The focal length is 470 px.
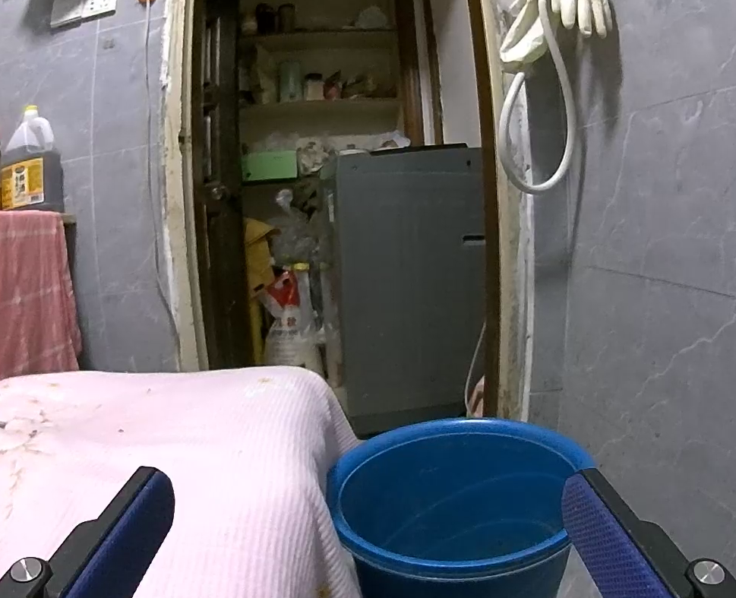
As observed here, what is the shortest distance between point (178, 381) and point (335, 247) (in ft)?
3.028

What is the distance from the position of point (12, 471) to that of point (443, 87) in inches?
80.26

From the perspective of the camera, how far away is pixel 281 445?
32.0 centimetres

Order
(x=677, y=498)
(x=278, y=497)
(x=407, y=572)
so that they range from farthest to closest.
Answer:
(x=677, y=498) > (x=407, y=572) > (x=278, y=497)

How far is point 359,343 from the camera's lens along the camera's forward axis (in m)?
1.344

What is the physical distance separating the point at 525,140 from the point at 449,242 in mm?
468

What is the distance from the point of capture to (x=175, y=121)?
855mm

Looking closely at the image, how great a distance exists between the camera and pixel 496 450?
52.0cm

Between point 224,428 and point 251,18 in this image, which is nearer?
point 224,428

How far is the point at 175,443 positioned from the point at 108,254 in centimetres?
70.0

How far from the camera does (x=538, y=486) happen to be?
48.2 centimetres

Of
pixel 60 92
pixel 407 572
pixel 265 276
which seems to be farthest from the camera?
pixel 265 276

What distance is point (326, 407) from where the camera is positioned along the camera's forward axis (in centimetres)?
48.0

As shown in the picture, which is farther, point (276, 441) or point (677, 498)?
point (677, 498)

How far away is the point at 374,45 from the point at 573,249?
167.6 centimetres

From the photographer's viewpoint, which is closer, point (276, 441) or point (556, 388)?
point (276, 441)

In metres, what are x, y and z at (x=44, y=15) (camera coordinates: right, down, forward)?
(-0.747, -0.687, 0.745)

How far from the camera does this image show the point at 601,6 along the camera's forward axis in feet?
2.106

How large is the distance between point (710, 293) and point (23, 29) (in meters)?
1.472

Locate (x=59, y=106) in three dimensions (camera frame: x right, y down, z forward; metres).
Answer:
(-0.666, -0.435, 0.795)

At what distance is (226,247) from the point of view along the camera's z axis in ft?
5.593

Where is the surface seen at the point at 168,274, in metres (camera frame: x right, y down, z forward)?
(-0.406, -0.055, 0.896)

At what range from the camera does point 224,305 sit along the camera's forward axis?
1.732 metres
